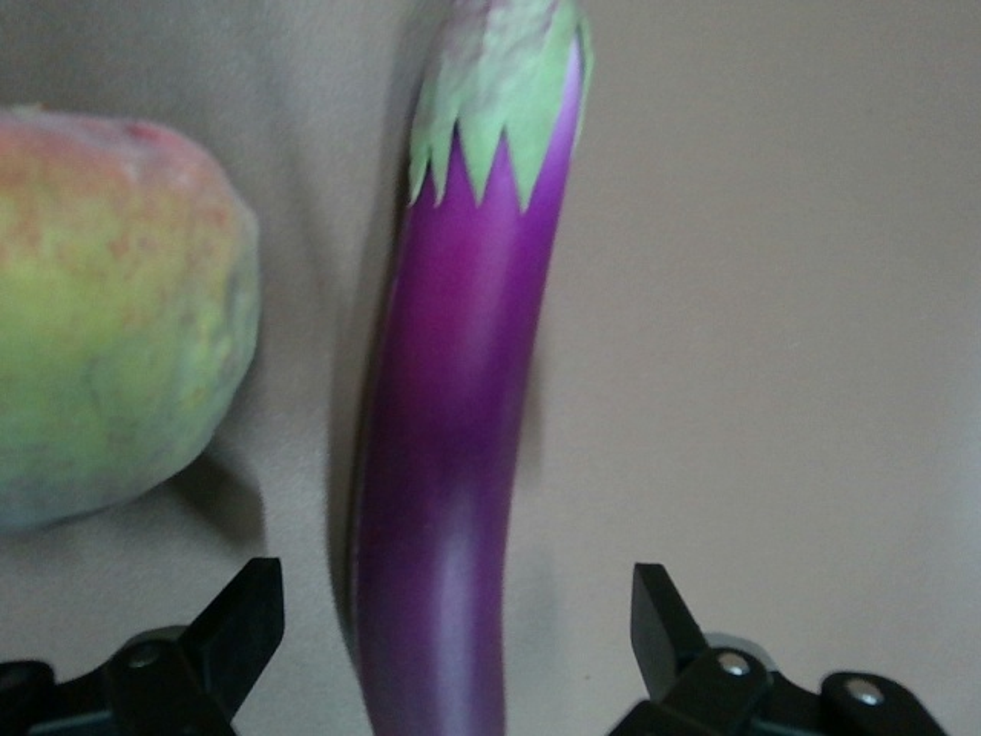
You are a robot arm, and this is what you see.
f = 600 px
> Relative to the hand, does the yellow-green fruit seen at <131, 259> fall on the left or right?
left
